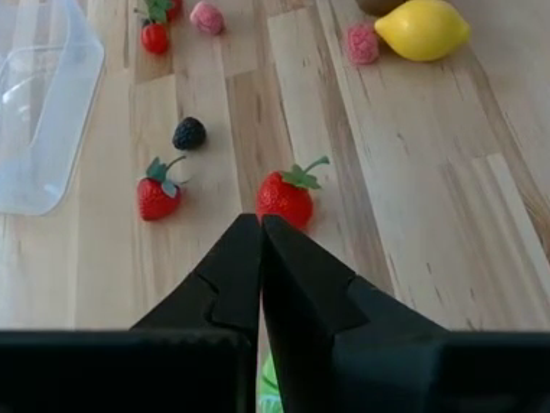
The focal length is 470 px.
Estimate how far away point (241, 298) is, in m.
0.066
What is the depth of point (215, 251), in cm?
8.2
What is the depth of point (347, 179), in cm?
31.5
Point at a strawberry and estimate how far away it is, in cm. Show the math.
Location: (283, 198)
Edges: (266, 179), (308, 192)
Apparent span = sqrt((308 - 266)^2 + (192 - 179)^2) = 44 px
True span: about 2.9 cm
Depth = focal length * true span / apparent span = 470 * 2.9 / 44 = 31.0 cm
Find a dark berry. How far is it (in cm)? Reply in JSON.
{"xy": [189, 136], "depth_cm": 35.0}
